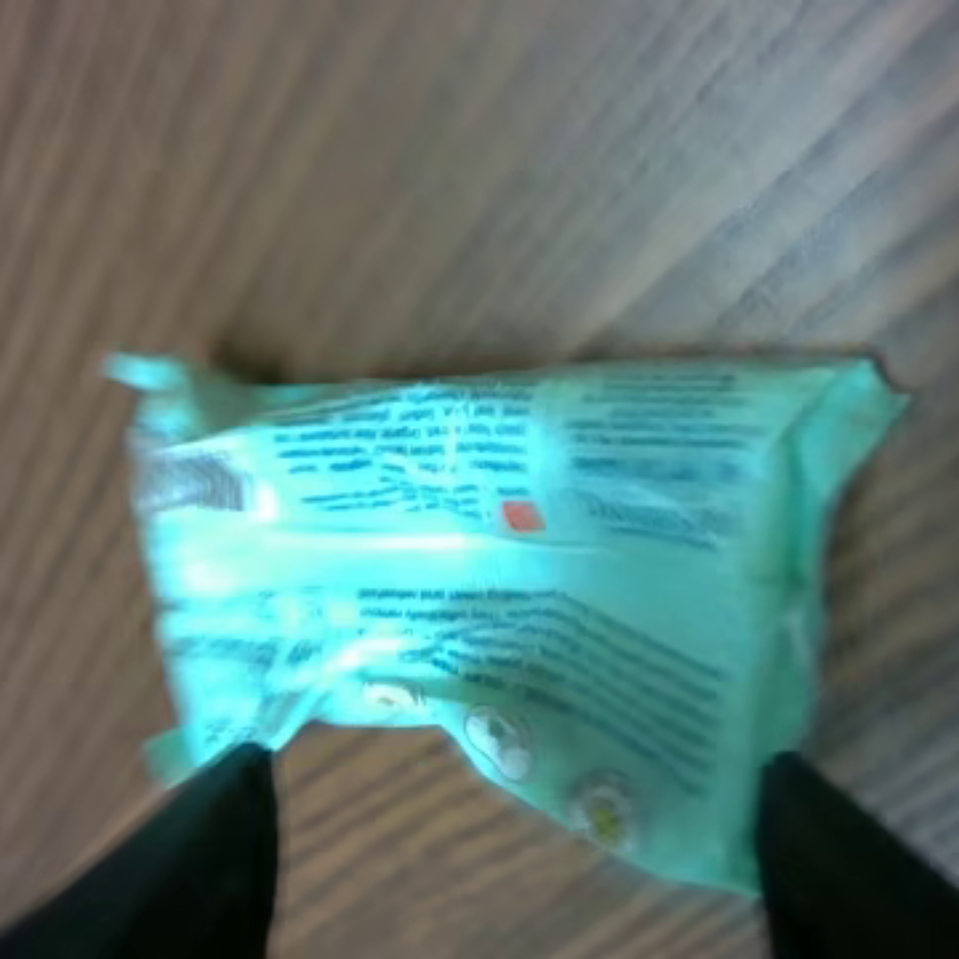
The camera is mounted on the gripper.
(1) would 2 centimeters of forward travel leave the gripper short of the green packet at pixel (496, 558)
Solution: yes
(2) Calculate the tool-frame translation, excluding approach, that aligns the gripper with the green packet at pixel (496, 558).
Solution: left by 0.6 centimeters, up by 0.8 centimeters
